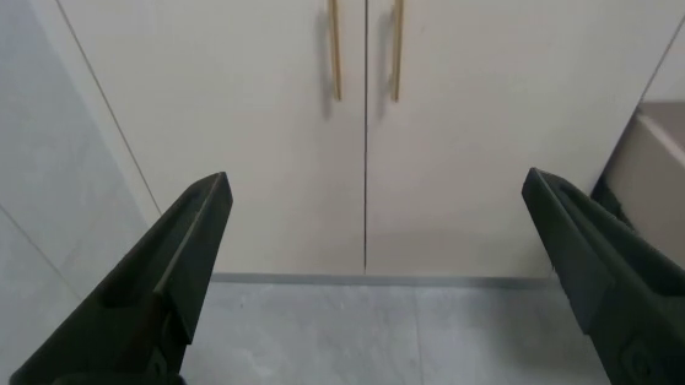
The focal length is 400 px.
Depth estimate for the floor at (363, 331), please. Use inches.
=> Maybe 35.3 inches.
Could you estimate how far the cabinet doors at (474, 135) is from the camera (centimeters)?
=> Close to 62.5 centimeters.
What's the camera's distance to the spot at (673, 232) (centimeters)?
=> Looks like 51.4 centimeters.
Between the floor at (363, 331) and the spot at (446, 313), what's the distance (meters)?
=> It's about 0.199 meters.
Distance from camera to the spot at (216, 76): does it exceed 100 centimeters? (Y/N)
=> N.
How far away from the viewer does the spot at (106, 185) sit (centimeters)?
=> Approximately 67.0 centimeters.
